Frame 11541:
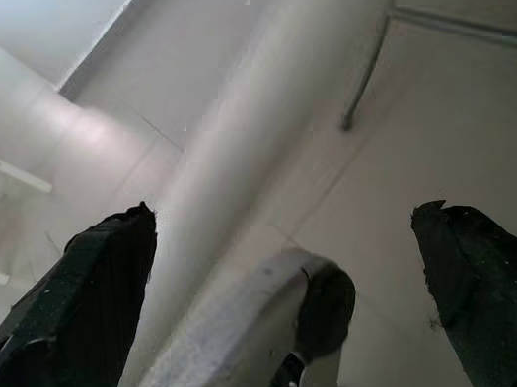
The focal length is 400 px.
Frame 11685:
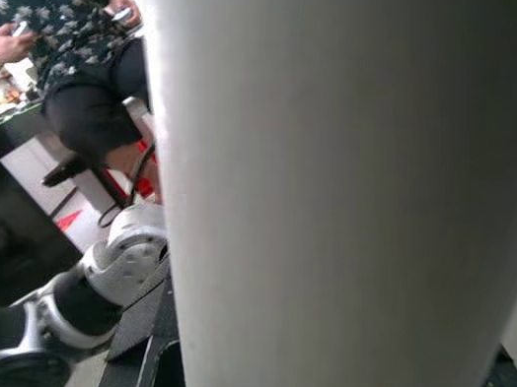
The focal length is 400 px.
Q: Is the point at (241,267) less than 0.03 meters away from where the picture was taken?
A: no
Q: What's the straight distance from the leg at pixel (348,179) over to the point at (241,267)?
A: approx. 0.019 meters
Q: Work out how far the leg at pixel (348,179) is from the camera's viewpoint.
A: approx. 0.046 meters
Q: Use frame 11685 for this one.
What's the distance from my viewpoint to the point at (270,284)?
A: approx. 0.054 meters
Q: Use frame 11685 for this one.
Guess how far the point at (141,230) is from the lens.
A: approx. 0.272 meters
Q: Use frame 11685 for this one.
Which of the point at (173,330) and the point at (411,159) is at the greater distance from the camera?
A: the point at (173,330)
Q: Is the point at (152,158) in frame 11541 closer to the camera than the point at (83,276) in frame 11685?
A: no
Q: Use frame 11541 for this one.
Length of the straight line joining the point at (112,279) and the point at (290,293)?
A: approx. 0.276 meters
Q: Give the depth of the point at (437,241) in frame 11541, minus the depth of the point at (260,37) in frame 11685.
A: 0.047 meters
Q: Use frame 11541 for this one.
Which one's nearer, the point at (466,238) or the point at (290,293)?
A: the point at (466,238)
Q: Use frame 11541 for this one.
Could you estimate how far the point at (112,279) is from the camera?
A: approx. 0.076 meters
